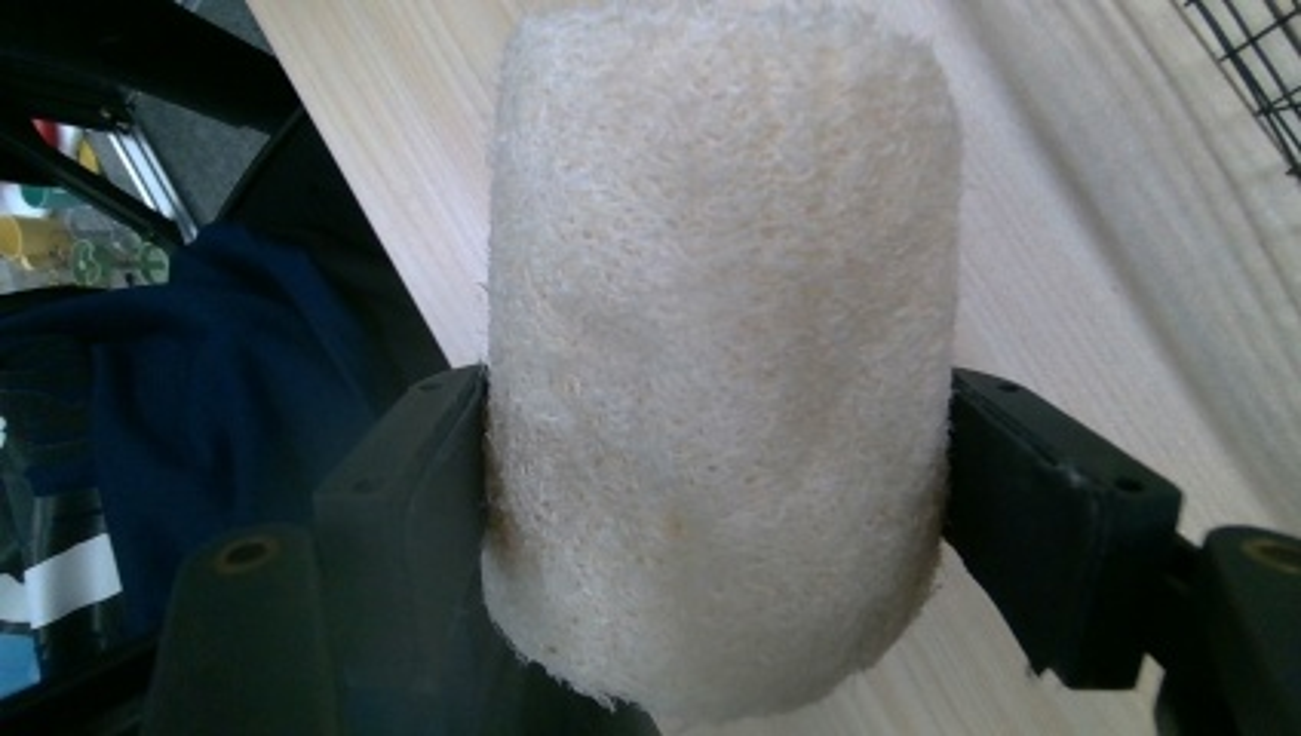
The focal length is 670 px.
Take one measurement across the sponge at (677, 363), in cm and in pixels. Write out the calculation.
Physical size ~ 5.6 cm
Opposite edges: (490, 359), (950, 369)
Size in the image = sqrt((950 - 490)**2 + (369 - 359)**2) = 460 px
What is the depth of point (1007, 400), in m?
0.084
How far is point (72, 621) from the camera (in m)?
0.282
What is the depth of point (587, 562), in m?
0.078
